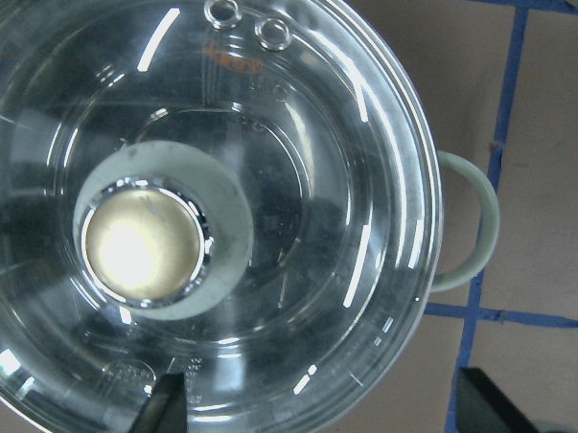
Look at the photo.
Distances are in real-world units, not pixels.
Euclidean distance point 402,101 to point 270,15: 0.073 m
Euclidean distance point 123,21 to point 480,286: 0.309 m
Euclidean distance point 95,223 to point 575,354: 0.382 m
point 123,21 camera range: 0.222 m
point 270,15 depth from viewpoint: 0.208 m
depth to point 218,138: 0.294 m
